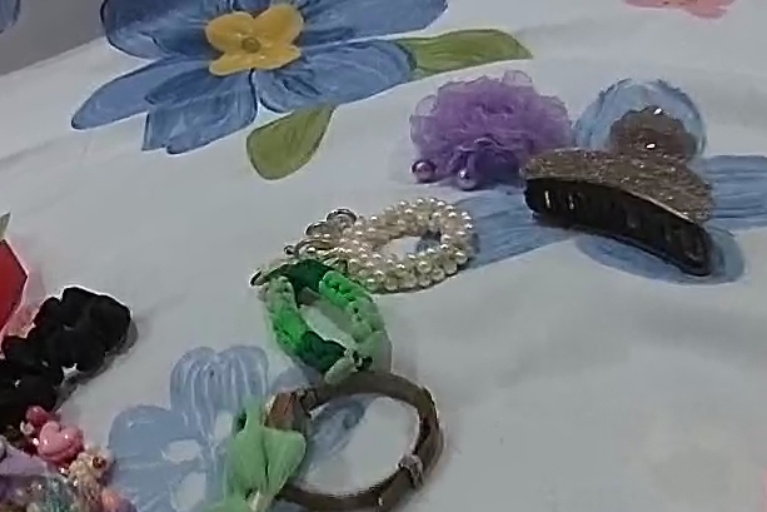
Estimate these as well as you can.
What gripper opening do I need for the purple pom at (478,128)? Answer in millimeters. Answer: 76 millimeters
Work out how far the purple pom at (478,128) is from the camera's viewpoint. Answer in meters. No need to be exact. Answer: 0.35 meters
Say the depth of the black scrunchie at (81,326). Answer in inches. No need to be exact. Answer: 13 inches
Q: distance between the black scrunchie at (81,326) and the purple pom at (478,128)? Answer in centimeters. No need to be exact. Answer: 21 centimeters
